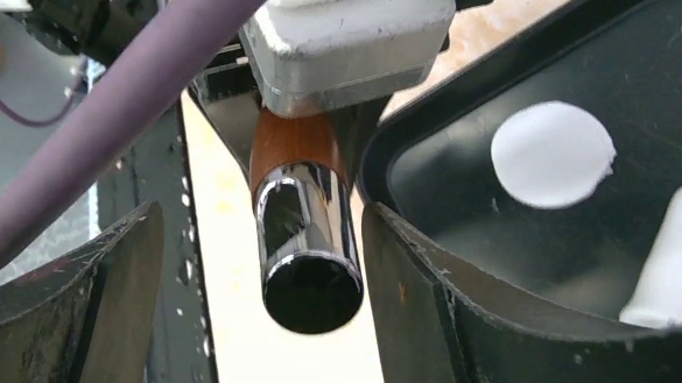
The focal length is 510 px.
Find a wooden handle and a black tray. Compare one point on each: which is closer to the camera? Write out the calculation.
Wooden handle: pixel (293, 140), depth ≈ 12.0 cm
Black tray: pixel (649, 52), depth ≈ 28.6 cm
Depths: 12.0 < 28.6
Answer: wooden handle
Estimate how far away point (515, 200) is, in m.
0.30
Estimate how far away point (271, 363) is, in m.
0.35
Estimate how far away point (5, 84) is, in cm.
71.1
